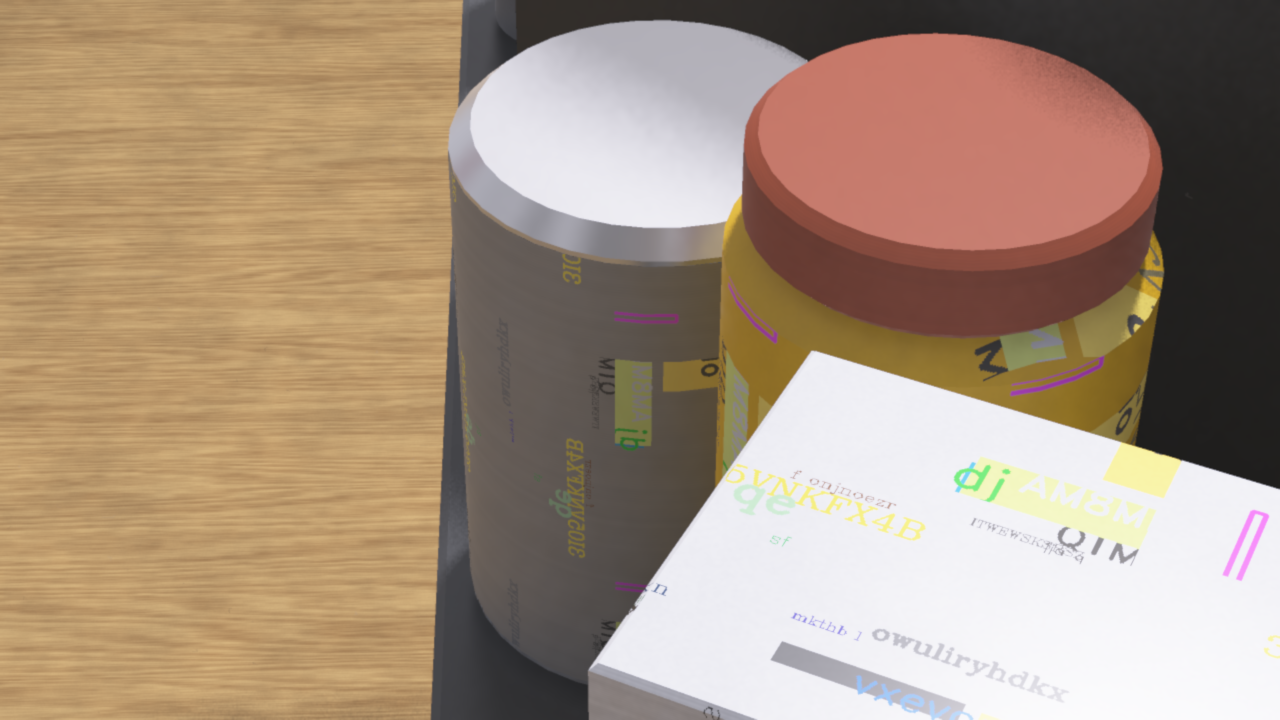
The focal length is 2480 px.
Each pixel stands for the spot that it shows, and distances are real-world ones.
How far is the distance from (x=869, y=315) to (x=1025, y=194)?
0.027 m

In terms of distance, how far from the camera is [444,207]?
2.038 m

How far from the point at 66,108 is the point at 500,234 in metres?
1.808

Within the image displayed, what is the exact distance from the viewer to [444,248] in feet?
6.539

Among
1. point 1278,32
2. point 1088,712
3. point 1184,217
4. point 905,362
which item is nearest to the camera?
point 1088,712

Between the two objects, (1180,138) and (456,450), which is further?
(456,450)

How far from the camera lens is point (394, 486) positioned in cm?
176.8

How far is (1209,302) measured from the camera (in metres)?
0.444

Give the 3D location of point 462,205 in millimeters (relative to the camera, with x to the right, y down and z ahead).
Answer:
(-31, -27, 428)

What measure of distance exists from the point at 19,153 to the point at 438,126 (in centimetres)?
35.4

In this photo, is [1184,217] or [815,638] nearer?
[815,638]

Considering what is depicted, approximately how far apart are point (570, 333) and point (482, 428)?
4.1 centimetres

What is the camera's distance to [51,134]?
2.120m

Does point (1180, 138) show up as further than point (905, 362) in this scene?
Yes

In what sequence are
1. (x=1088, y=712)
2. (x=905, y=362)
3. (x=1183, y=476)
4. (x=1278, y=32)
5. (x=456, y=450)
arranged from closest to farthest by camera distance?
(x=1088, y=712)
(x=1183, y=476)
(x=905, y=362)
(x=1278, y=32)
(x=456, y=450)

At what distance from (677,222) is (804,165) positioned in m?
0.064

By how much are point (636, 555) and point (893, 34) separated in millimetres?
111

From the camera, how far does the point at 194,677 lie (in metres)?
1.621

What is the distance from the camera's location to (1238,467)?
0.457 metres

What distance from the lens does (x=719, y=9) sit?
19.81 inches

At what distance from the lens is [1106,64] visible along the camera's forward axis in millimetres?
436

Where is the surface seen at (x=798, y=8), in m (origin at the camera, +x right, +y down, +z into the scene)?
(0.031, -0.069, 0.486)

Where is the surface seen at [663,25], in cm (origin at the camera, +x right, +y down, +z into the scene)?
(0.4, -6.2, 45.8)
